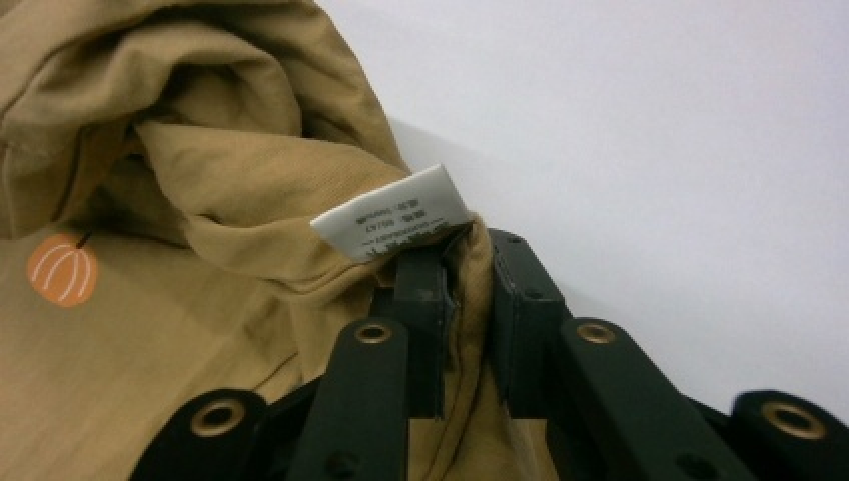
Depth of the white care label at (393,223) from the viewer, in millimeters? 89 mm.
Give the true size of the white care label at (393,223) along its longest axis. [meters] 0.028 m.
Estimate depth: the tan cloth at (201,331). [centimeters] 11.8 cm.
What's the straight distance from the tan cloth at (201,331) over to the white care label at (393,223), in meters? 0.068 m.
